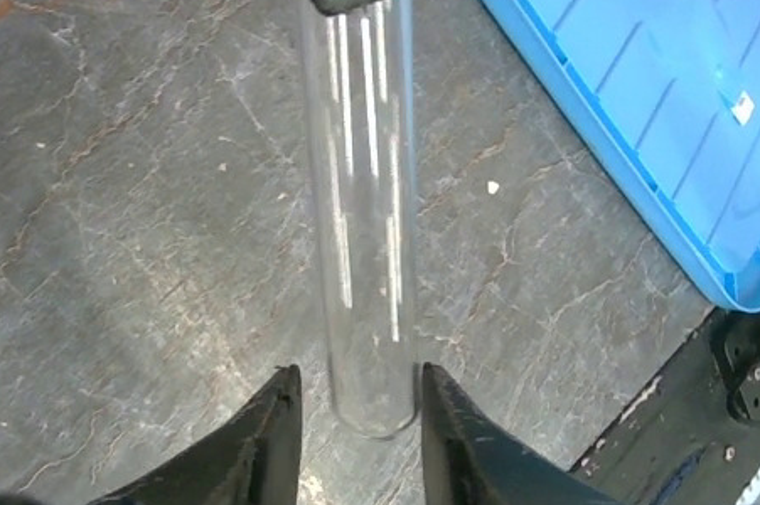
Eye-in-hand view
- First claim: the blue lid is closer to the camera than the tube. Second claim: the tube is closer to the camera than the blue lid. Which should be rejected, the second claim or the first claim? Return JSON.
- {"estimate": "the first claim"}
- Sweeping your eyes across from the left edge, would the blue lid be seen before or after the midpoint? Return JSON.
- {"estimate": "after"}
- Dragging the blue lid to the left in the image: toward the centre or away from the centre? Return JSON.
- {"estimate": "toward the centre"}
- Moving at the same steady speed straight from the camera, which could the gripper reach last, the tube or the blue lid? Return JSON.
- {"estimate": "the blue lid"}
